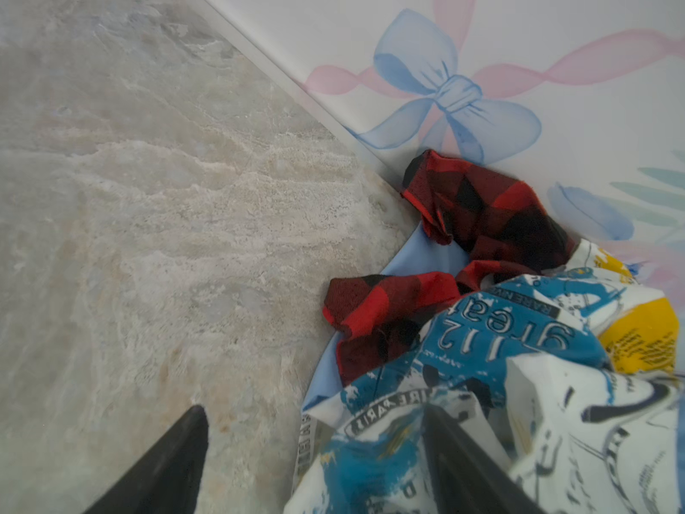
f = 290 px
Query: Which sits in front relative to the camera, the spot at (633, 106) or the spot at (83, 377)? Answer in a sentence.
Result: Measured from the camera, the closer of the spot at (633, 106) and the spot at (83, 377) is the spot at (83, 377).
Query: Which sits in front relative to the camera, the spot at (195, 439) or the spot at (537, 284)? Answer in a sentence.
Result: Measured from the camera, the closer of the spot at (195, 439) and the spot at (537, 284) is the spot at (195, 439).
Query: Which sits in front relative to the camera, the spot at (470, 365) or the spot at (654, 212)? Answer in a sentence.
Result: Measured from the camera, the closer of the spot at (470, 365) and the spot at (654, 212) is the spot at (470, 365).
Query: The spot at (589, 223) — depth? Measure in inches. Answer in a sentence.
Result: The camera is separated from the spot at (589, 223) by 11.4 inches.
Query: how far apart the spot at (537, 284) and the spot at (470, 365)
Measure in inches. Answer in a sentence.
Result: The spot at (537, 284) and the spot at (470, 365) sit about 2.6 inches from each other.
Query: What is the Euclidean distance between the spot at (195, 439) and the spot at (83, 377)? Measure in inches. Answer in a sentence.
Result: The 3D distance between the spot at (195, 439) and the spot at (83, 377) comes to 4.4 inches.
Query: How far from the spot at (654, 212) is the spot at (589, 223)? Measure in inches. Answer in a sentence.
Result: The actual distance between the spot at (589, 223) and the spot at (654, 212) is close to 1.6 inches.
